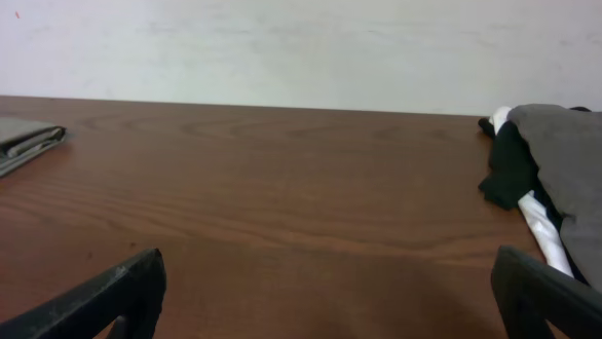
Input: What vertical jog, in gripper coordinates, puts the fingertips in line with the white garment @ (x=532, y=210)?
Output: Down by 129 mm.
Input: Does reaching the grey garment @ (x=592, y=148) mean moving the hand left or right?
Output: Right.
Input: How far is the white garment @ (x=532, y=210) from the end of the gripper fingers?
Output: 337 mm.
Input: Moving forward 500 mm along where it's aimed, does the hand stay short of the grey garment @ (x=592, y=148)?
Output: No.
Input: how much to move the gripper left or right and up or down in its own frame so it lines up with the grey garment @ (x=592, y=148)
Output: Right by 306 mm, down by 83 mm.
